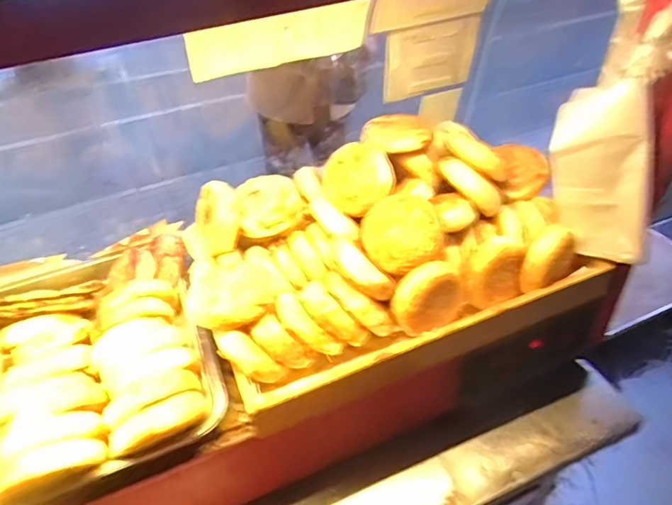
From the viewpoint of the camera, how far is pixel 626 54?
59.9 cm

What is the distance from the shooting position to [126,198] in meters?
0.83

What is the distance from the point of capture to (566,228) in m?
0.65

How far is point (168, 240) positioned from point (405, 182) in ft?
1.22

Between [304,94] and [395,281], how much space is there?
4.228ft

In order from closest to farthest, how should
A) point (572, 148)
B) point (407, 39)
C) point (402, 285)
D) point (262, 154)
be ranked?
point (402, 285)
point (572, 148)
point (407, 39)
point (262, 154)

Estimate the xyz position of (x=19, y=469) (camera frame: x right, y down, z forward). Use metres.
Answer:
(-0.309, 0.212, 0.468)

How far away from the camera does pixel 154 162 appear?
85.3 centimetres

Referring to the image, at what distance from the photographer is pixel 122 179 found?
85.0cm

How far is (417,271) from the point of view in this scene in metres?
0.57

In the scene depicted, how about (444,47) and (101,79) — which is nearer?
(101,79)

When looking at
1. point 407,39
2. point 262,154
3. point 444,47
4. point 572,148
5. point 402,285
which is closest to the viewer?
point 402,285

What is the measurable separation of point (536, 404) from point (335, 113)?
51.48 inches

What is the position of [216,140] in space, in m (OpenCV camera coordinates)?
(-0.200, -0.189, 0.803)

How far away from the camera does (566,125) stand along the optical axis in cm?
62.8

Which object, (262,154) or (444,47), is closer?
(262,154)

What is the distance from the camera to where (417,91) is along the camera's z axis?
766 millimetres

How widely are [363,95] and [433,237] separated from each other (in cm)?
126.0

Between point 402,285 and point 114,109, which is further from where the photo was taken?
point 114,109

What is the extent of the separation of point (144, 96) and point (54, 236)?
11.07 inches

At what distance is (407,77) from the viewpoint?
31.64 inches

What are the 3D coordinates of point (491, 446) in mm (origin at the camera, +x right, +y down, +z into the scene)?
(225, 280, 692)

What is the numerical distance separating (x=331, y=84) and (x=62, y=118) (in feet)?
3.28
